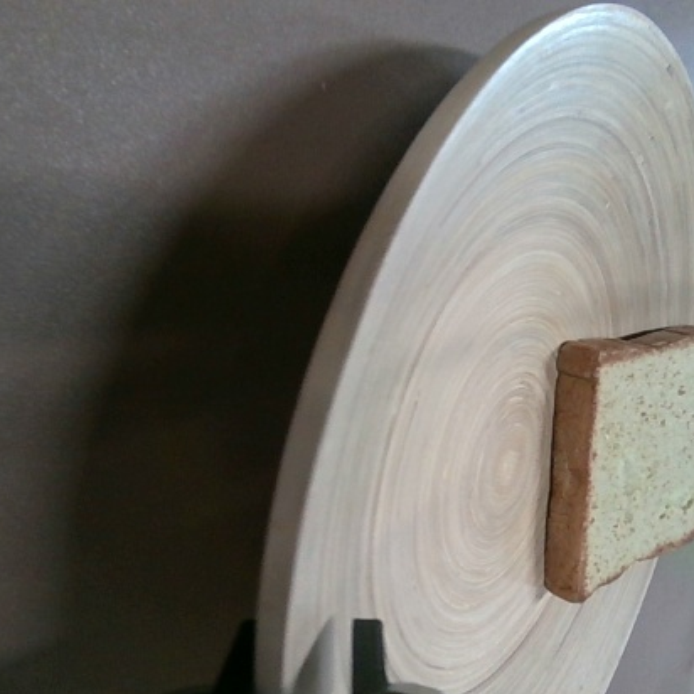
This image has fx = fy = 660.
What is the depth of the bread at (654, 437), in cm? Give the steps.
Actual size: about 10.5 cm
Edge pixels: (647, 558), (662, 329)
Size in pixels = sqrt((662 - 647)^2 + (558 - 329)^2) = 229 px
Distance = focal length * actual size / size in pixels = 660 * 10.5 / 229 = 30.3 cm
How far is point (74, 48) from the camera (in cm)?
12.2
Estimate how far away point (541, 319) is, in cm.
23.4
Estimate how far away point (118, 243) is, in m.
0.136
